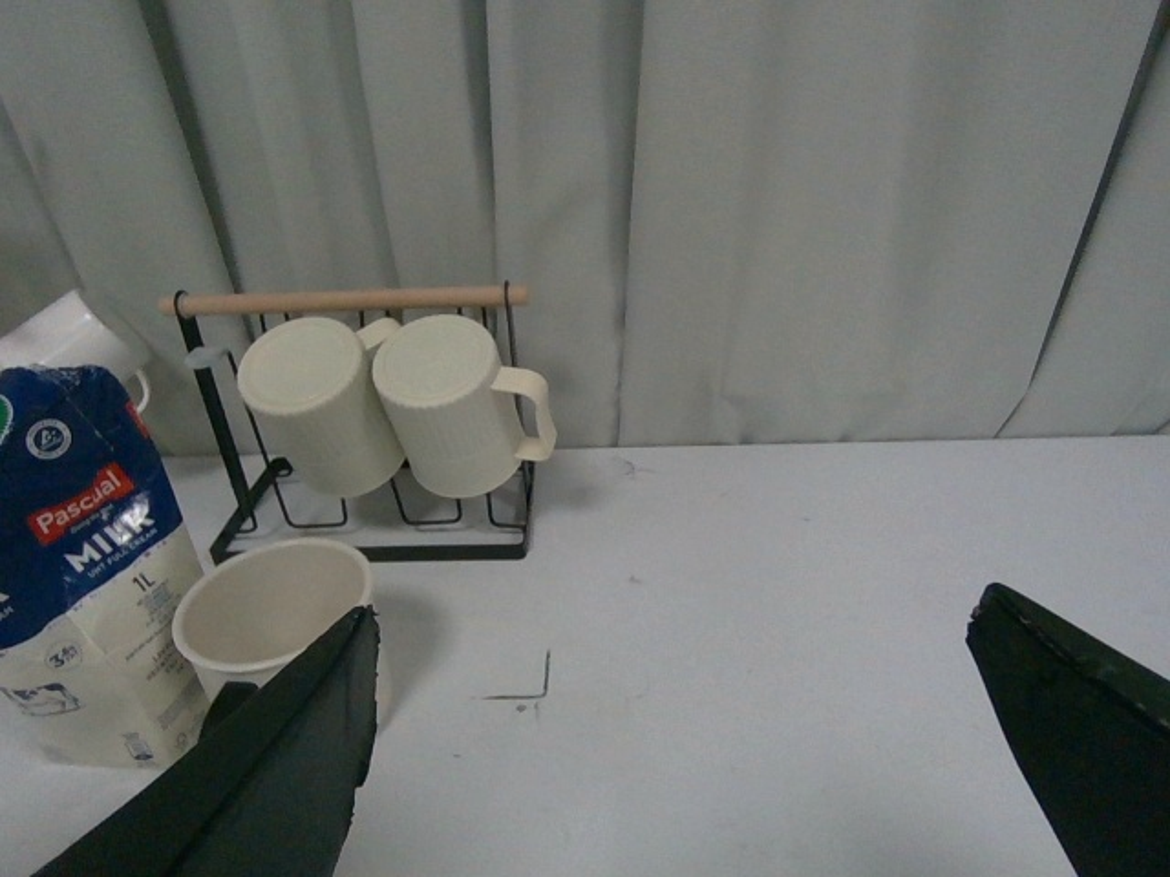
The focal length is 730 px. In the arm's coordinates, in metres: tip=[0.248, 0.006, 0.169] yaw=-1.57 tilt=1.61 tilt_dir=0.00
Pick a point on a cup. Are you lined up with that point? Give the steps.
Cup: at (271, 605)
Going straight down, the gripper lands: below the picture
Error right in the picture ≈ -0.194 m
Error up in the picture ≈ 0.247 m
Picture right, in the arm's axes = (cos(yaw), sin(yaw)) = (cos(-1.57), sin(-1.57)) = (0.001, -1.000)
Picture up, in the arm's axes = (-sin(yaw), cos(yaw)) = (1.000, 0.001)
Move = error right × picture right + error up × picture up = -0.194 × (0.001, -1.000) + 0.247 × (1.000, 0.001) = (0.247, 0.194) m
Goal = tip + move = (0.248, 0.006) + (0.247, 0.194) = (0.495, 0.200) m
Length of the move = √(0.247² + 0.194²) = 0.314 m
Lined up (within 0.02 m)? 0.314 ≥ 0.02, so no
